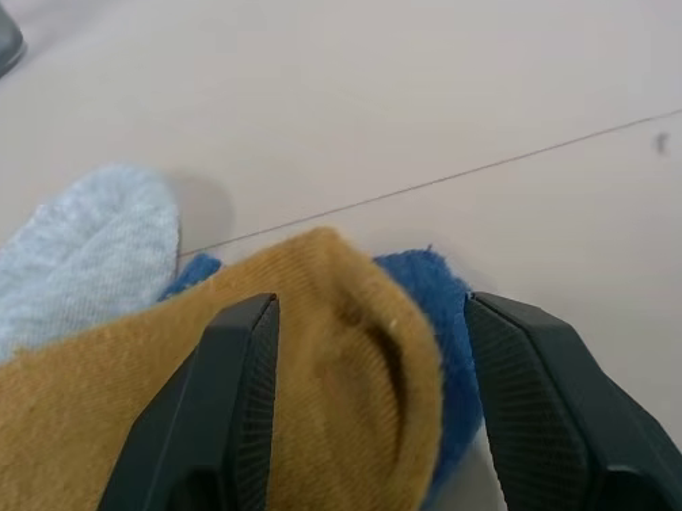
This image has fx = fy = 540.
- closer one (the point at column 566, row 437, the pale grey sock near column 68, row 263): The point at column 566, row 437.
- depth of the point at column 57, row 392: 10.0 cm.
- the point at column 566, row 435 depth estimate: 6.4 cm.
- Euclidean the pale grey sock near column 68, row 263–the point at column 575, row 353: 14.1 cm.
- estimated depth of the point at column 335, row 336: 10.6 cm.
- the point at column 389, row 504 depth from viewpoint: 8.6 cm.
